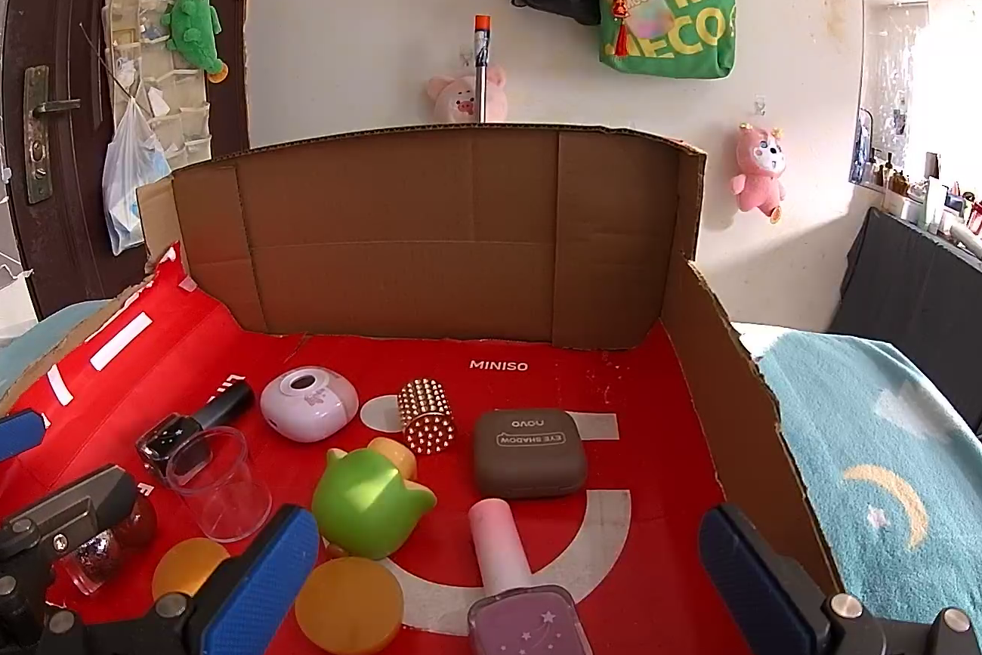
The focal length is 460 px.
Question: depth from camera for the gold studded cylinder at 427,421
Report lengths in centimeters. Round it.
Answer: roughly 21 centimeters

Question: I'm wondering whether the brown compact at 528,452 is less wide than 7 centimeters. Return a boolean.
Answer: true

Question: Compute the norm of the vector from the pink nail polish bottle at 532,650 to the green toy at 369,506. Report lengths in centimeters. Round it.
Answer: roughly 7 centimeters

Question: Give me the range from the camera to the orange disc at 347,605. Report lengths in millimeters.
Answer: roughly 130 millimeters

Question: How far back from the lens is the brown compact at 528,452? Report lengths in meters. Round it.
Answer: roughly 0.19 meters

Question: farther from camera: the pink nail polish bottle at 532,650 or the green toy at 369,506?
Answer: the green toy

